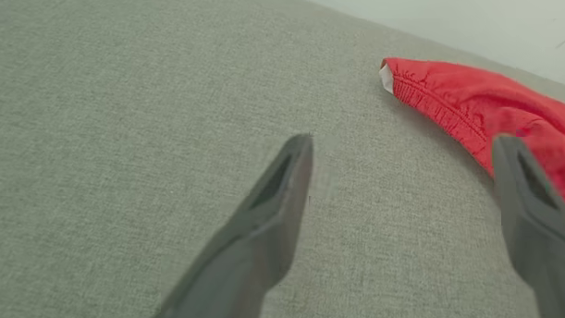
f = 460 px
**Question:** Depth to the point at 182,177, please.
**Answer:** 252mm

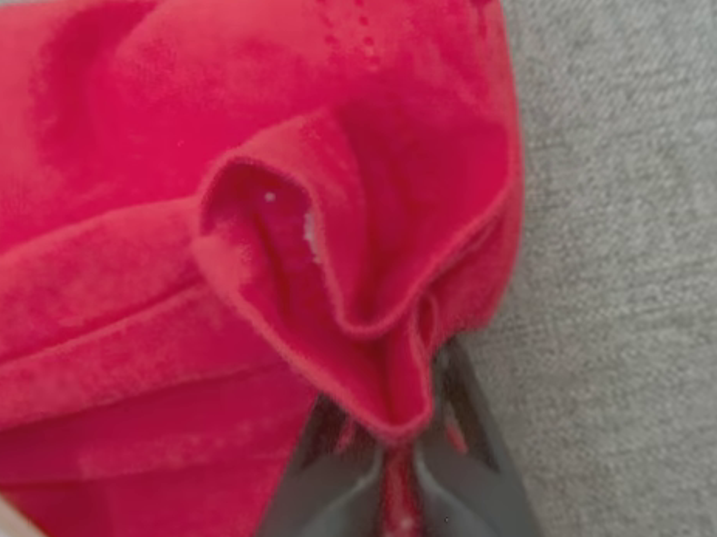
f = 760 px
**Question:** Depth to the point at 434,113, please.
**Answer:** 88mm

